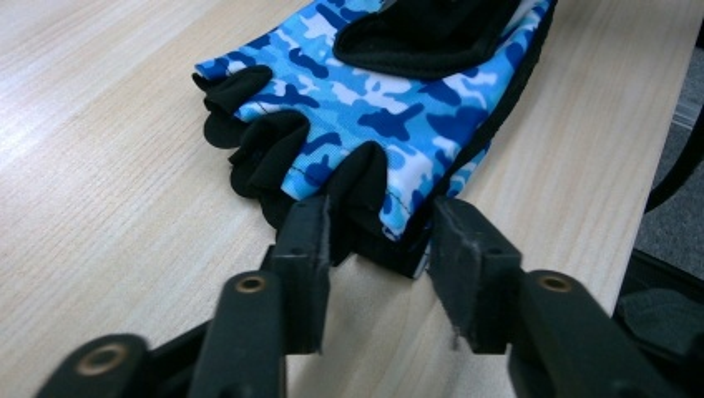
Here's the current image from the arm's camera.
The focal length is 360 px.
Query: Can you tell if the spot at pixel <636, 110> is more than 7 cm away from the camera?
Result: Yes.
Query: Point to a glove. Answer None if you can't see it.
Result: <391, 106>
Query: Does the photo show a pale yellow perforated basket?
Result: No.
